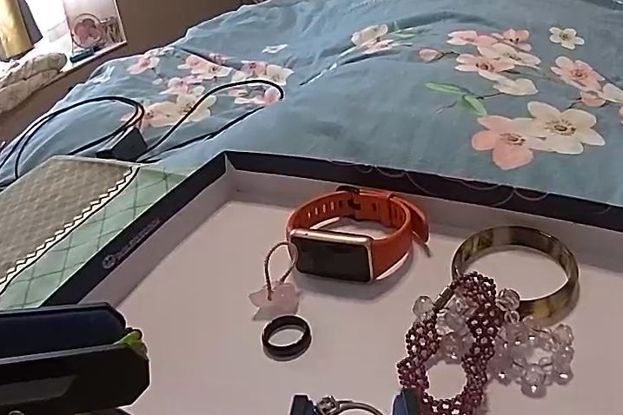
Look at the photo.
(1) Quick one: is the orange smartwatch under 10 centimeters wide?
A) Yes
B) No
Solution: A
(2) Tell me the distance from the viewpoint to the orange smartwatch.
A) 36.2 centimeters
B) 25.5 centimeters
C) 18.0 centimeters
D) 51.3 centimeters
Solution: B
